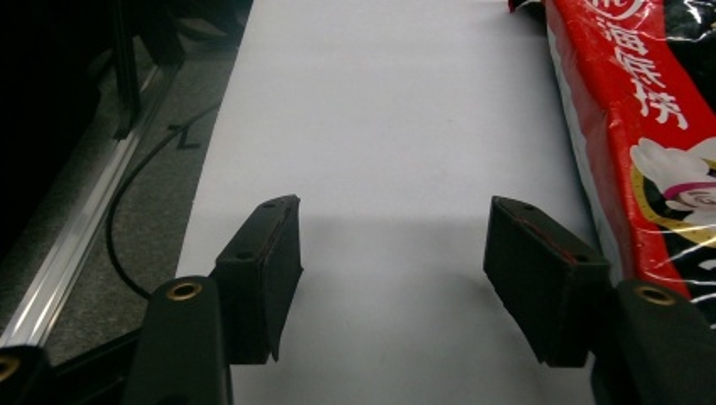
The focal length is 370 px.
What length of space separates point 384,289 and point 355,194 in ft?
0.121

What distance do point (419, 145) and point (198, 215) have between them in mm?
87

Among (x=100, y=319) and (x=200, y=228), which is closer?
(x=200, y=228)

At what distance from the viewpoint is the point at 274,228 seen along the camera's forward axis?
0.081 m

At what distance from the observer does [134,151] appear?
3.464ft

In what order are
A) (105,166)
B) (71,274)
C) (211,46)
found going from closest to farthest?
1. (71,274)
2. (105,166)
3. (211,46)

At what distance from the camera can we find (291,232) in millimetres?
90

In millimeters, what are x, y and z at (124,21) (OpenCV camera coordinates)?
(-686, -533, 1064)

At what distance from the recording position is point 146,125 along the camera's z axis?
111.0 centimetres

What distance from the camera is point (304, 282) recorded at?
116mm

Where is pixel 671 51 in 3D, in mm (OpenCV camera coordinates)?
(117, -57, 136)

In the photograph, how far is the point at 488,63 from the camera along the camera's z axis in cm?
17.1

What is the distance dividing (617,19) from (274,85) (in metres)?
0.145

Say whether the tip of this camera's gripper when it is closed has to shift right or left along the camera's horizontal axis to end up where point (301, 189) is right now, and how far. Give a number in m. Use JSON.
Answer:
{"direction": "left", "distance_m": 0.031}

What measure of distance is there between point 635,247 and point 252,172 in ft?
0.398

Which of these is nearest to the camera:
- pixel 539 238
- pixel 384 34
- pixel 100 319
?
pixel 539 238

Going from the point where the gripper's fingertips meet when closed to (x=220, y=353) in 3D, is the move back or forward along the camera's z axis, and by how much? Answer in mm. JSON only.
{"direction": "back", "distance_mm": 61}

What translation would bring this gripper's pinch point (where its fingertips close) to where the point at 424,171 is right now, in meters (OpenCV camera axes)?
(0.015, -0.019, 0.024)

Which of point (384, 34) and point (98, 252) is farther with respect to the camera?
point (98, 252)

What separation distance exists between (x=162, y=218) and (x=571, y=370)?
0.997 m

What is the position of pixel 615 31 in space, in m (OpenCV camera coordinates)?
(0.099, -0.066, 0.140)

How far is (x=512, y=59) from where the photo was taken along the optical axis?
0.171 metres

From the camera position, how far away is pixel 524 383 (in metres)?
0.098

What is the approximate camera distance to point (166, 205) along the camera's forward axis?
3.100 feet

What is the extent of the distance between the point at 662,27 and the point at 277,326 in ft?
0.586

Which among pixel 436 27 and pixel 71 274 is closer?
pixel 436 27

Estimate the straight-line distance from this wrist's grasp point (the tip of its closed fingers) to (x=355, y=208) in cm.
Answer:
2.1
